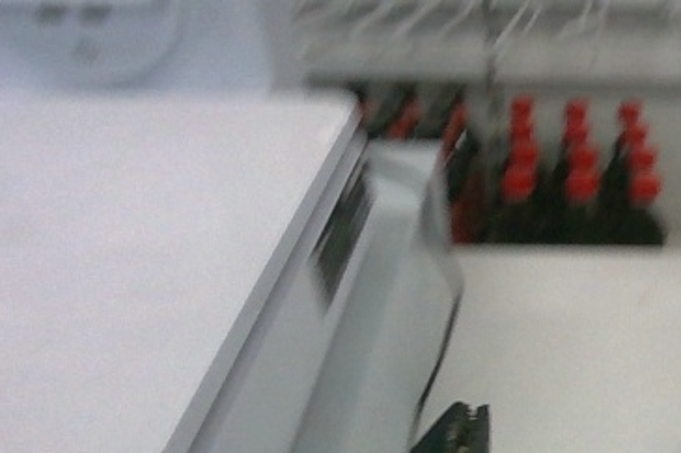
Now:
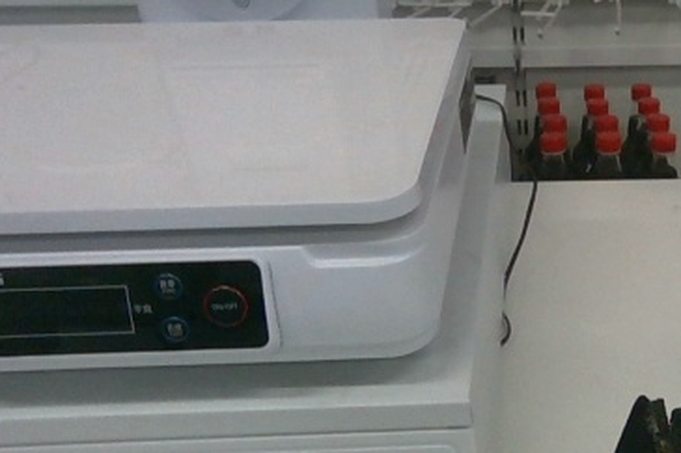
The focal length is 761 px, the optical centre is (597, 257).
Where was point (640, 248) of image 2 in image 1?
[594, 361]
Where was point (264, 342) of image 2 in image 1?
out of view
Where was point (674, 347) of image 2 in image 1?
out of view
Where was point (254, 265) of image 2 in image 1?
out of view
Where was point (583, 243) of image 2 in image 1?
[525, 349]
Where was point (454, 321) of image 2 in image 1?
out of view
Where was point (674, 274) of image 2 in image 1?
[630, 406]
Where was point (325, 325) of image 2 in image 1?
out of view
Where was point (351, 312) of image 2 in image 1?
out of view
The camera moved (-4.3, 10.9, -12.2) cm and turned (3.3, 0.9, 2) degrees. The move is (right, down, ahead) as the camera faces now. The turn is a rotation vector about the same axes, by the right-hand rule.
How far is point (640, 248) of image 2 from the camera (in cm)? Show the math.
Same point in image 1: (594, 361)
Lens distortion: small
Corrected for the turn = (594, 361) rotated by (-3.3, -0.9, -2) degrees = (586, 406)
Shift in y = 406 - 248 = 158 px
Pixels from centre = 406 - 257 = 149 px
Depth = (focal length * move down - pixels from centre * move ahead) / shift = (761 * 10.9 - 149 * (-12.2)) / 158 = (8294.9 - (-1817.8)) / 158 = 10112.7 / 158 = 64.0 cm
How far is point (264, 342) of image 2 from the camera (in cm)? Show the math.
Same point in image 1: out of view, so can't triangulate
Estimated depth ~ 29.1 cm
